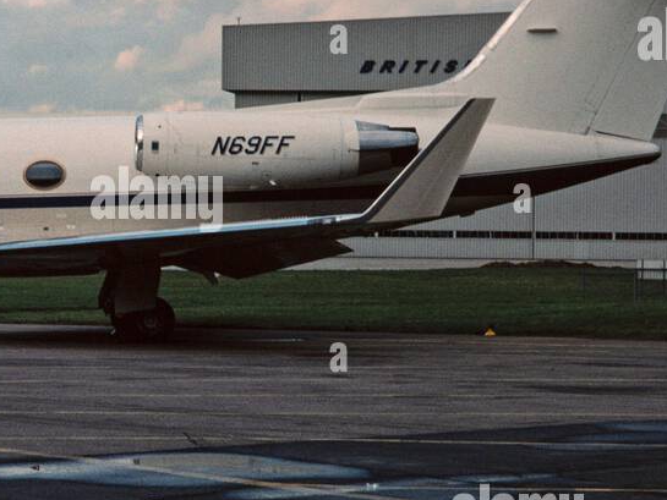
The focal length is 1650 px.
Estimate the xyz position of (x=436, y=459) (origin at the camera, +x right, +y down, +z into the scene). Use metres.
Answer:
(0.85, 1.75, 13.98)

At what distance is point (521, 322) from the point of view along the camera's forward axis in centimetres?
3511

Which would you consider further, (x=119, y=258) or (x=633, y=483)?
(x=119, y=258)

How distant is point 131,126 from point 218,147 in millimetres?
1667

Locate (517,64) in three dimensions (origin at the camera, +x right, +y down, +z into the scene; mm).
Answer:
(3274, -3342, 30253)

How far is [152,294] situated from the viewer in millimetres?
29632

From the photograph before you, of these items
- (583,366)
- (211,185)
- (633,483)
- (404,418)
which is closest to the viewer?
(633,483)

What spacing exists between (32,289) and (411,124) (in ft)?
97.4

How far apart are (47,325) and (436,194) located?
1249 cm

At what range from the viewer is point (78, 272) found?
2897cm

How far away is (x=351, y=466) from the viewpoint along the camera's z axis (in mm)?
13476

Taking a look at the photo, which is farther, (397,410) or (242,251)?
(242,251)

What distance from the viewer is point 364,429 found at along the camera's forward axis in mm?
16084

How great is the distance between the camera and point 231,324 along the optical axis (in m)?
35.1

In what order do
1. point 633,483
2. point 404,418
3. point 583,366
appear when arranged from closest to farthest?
point 633,483 < point 404,418 < point 583,366

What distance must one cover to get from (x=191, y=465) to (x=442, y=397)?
20.8 feet

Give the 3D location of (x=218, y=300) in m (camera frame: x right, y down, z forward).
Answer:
(-3.21, 1.40, 46.20)

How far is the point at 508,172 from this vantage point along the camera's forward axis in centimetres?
2962

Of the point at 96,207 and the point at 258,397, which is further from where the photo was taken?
the point at 96,207

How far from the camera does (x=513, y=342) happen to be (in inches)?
1175

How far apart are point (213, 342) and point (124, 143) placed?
3912mm

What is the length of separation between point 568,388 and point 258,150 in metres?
9.92

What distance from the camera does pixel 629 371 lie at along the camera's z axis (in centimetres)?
2368
